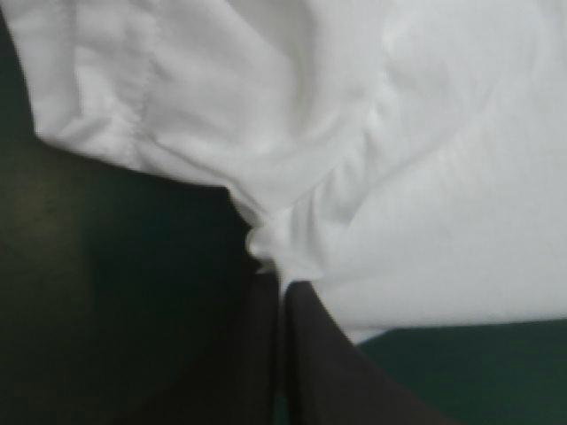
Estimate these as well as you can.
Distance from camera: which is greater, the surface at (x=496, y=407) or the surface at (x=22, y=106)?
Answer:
surface at (x=496, y=407)
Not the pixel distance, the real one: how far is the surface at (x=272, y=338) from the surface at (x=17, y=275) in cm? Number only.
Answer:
8.2
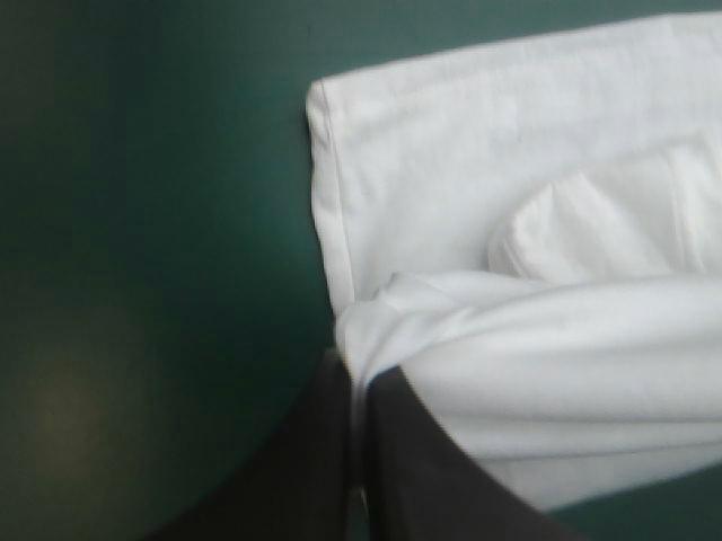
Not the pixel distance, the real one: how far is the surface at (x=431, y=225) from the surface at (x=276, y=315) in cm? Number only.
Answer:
7.0
